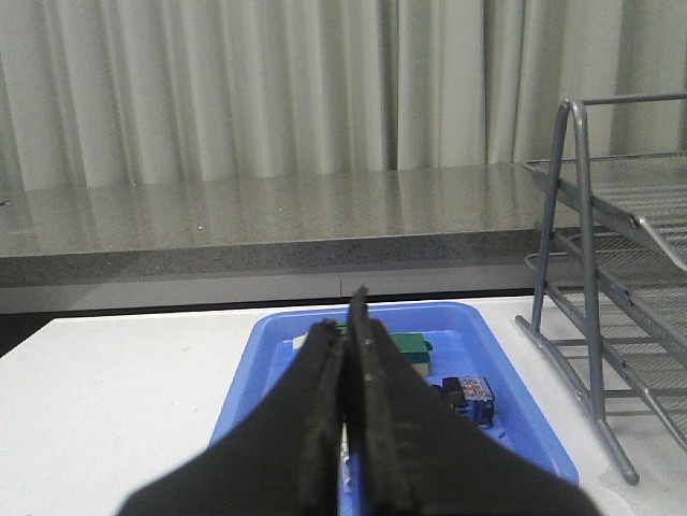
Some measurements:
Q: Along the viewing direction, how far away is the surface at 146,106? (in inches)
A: That's 52.1 inches.
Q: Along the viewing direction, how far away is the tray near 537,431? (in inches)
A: That's 15.7 inches.
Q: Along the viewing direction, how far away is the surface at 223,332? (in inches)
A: That's 26.7 inches.
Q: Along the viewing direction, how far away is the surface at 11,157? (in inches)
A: That's 54.0 inches.
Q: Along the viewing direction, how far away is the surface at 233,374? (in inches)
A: That's 22.7 inches.
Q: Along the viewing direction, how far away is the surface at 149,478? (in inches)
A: That's 16.7 inches.
